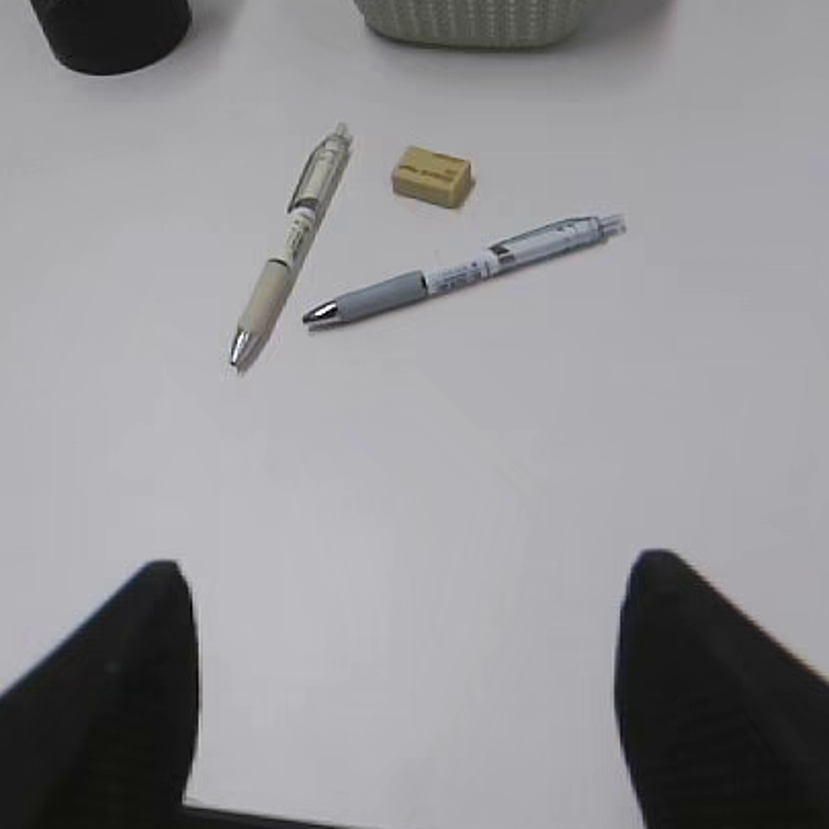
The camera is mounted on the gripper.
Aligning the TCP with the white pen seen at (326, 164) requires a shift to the left.
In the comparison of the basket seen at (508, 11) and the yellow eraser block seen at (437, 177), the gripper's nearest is the yellow eraser block.
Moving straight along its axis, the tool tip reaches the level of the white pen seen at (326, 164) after 374 mm.
